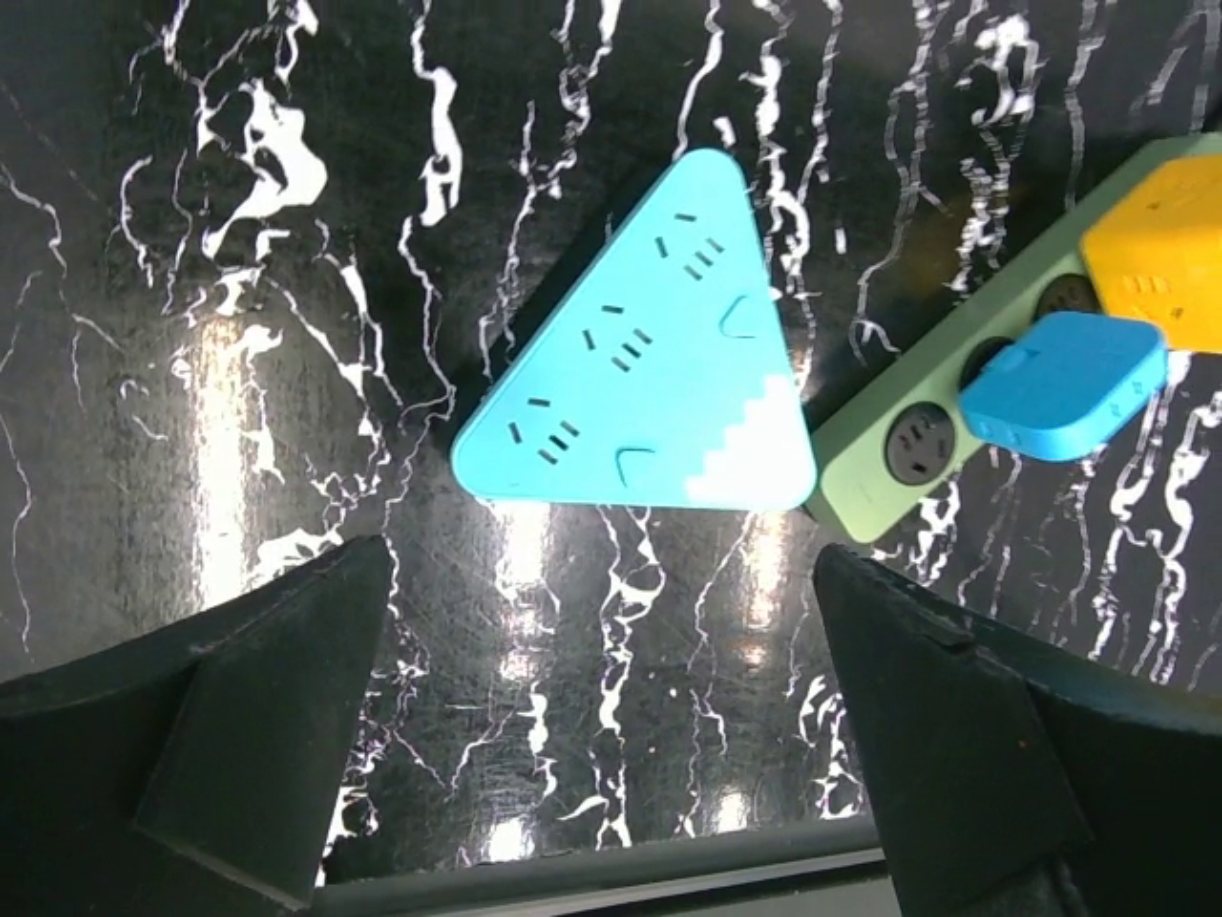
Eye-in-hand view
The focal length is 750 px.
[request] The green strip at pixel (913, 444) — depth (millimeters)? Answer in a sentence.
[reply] The estimated depth of the green strip at pixel (913, 444) from the camera is 316 mm.
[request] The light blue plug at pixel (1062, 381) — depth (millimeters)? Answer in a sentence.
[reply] The estimated depth of the light blue plug at pixel (1062, 381) from the camera is 281 mm.
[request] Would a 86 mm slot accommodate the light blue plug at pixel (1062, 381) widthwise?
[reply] Yes.
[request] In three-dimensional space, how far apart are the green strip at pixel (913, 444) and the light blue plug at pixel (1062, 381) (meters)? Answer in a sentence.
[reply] The distance separating the green strip at pixel (913, 444) and the light blue plug at pixel (1062, 381) is roughly 0.060 m.
